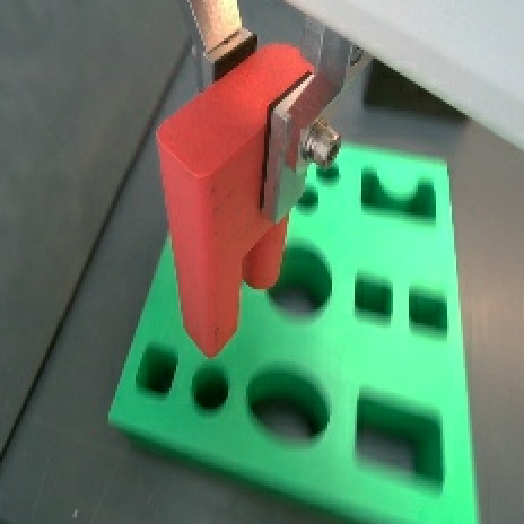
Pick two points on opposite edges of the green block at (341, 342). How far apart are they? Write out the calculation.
True span ≈ 24.1 cm
Edge pixels: (127, 361), (462, 332)
Span in pixels = √((462 − 127)² + (361 − 332)²) = 336 px
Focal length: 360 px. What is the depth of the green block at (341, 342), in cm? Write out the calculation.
Distance from the camera = focal length × true span ÷ span in pixels = 360 × 24.1 ÷ 336 = 25.8 cm
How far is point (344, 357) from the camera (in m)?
0.247
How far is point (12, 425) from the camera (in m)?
0.285
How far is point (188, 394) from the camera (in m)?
0.244
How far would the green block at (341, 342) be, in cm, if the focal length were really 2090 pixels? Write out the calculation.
Distance from the camera = focal length × true span ÷ span in pixels = 2090 × 24.1 ÷ 336 = 149.9 cm
